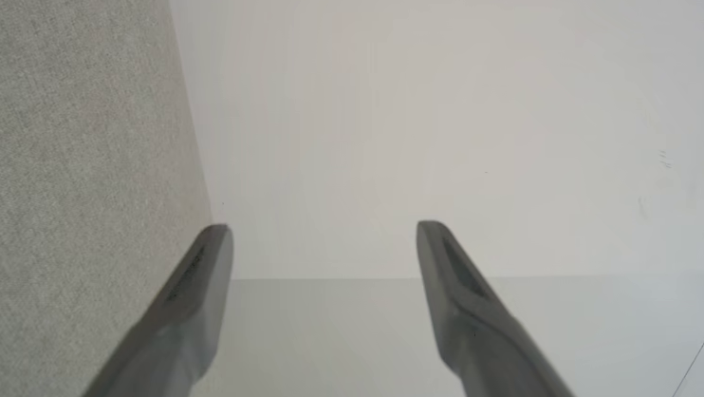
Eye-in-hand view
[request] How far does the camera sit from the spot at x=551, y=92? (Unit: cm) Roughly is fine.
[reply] 58
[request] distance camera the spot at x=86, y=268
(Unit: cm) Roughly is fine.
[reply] 22
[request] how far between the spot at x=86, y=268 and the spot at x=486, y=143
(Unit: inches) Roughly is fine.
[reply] 20
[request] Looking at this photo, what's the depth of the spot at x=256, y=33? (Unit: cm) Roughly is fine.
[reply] 54
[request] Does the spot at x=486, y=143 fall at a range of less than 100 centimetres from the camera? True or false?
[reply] True
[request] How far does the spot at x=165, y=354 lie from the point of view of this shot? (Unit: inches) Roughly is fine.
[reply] 3
